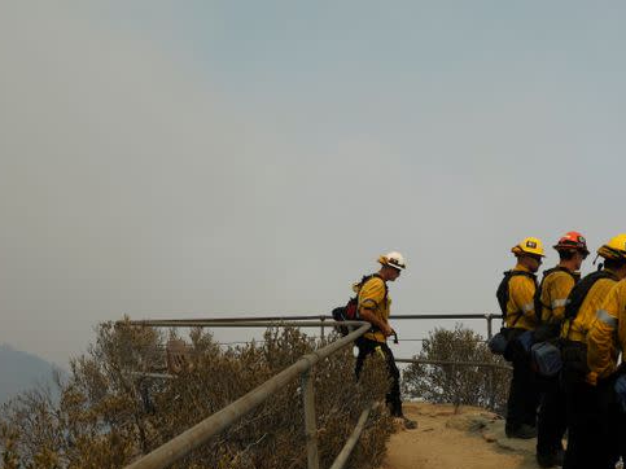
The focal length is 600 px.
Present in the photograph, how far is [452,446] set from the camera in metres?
6.89

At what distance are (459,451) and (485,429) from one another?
0.94 metres

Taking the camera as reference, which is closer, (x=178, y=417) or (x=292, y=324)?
(x=178, y=417)

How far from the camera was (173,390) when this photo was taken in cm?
439

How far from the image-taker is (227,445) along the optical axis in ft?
12.0

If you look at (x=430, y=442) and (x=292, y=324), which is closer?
(x=292, y=324)

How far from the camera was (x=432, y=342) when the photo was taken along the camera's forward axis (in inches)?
492

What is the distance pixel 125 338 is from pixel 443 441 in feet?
22.6

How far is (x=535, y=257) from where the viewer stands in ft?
19.1

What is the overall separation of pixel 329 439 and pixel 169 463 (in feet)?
9.87

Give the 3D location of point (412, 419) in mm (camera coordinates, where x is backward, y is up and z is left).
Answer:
(-8882, -2808, -1514)

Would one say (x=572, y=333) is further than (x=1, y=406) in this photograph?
No

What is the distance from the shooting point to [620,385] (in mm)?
3417

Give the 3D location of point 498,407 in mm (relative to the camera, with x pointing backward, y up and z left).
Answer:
(-11063, -3309, -3528)

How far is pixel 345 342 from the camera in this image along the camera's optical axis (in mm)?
3348

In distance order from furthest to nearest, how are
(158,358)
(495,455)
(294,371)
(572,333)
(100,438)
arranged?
1. (158,358)
2. (495,455)
3. (572,333)
4. (100,438)
5. (294,371)

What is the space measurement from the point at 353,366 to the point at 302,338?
1.63 ft

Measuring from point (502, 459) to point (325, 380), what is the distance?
272cm

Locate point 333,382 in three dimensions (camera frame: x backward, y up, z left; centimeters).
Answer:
(-464, -117, -17)

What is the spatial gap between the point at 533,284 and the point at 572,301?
4.04 ft

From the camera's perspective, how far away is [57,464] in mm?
2190

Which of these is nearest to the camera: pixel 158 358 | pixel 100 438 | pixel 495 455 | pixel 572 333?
pixel 100 438

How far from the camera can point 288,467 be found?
3.55 metres
